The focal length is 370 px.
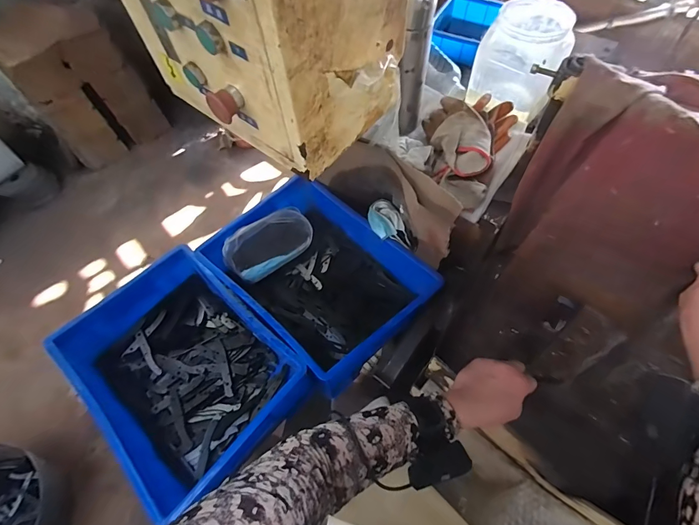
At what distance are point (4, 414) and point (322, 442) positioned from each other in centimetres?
164.9

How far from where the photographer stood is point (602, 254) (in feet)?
1.602

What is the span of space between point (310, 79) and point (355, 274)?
0.489 meters

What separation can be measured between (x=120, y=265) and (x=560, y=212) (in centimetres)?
164.0

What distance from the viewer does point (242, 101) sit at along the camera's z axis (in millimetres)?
445

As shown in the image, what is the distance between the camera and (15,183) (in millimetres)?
1669

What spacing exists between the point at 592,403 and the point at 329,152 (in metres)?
0.564

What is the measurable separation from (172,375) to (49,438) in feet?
3.644

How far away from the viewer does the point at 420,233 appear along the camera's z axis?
631mm

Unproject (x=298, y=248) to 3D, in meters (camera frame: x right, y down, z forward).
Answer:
(-0.116, -0.031, 0.847)

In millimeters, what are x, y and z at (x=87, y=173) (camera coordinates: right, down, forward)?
(-1292, -437, 1856)

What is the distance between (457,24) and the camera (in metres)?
0.904

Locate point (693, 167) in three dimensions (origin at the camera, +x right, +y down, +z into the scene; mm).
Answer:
(400, -110, 419)

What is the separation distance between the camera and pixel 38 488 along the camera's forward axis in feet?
3.661

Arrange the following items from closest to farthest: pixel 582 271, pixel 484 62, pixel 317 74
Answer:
pixel 317 74 < pixel 582 271 < pixel 484 62

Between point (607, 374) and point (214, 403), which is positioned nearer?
point (607, 374)

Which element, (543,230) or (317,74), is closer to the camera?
(317,74)

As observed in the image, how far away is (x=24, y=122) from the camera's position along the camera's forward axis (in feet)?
5.703

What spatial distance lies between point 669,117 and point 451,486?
61.1cm

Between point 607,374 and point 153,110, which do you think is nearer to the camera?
point 607,374

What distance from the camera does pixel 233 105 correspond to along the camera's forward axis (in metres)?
0.438

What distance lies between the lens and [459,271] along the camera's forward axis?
76.2cm

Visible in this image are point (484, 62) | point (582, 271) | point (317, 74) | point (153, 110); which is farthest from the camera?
point (153, 110)
